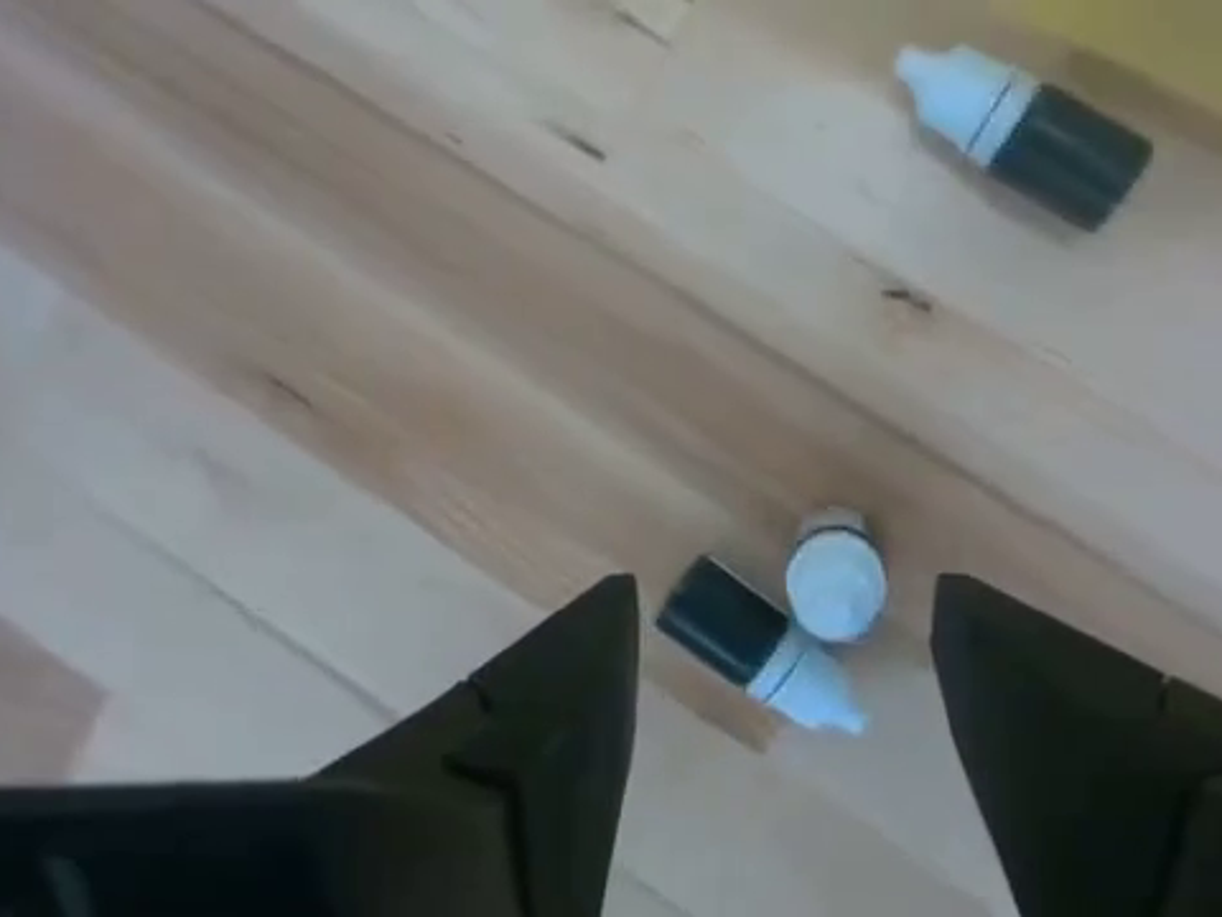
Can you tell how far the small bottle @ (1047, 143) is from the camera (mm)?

Close to 148 mm.

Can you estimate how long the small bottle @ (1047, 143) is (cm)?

It's about 4.9 cm long.

